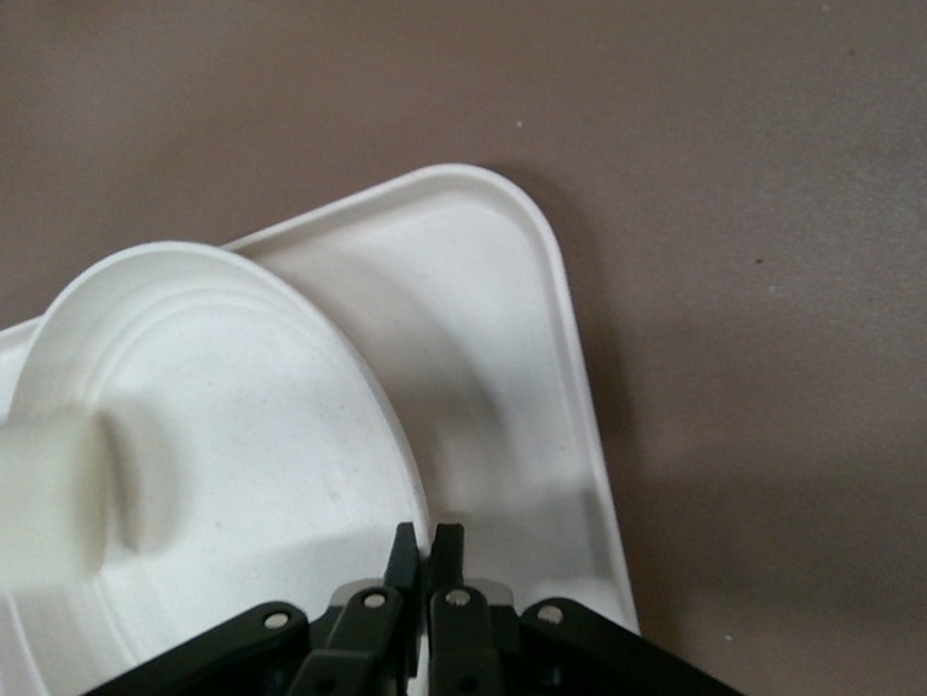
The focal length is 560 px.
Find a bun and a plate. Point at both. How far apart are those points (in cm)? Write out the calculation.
Bun: pixel (51, 502), depth ≈ 19.1 cm
Plate: pixel (245, 435), depth ≈ 19.0 cm
Offset across the image ≈ 7.2 cm
Depth offset = 19.1 - 19.0 = 0.1 cm
Straight-line distance = √(offset across the image² + depth offset²) = √(7.2² + 0.1²) = 7.2 cm
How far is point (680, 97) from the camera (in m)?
0.141
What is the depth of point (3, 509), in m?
0.189
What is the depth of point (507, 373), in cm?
16.0
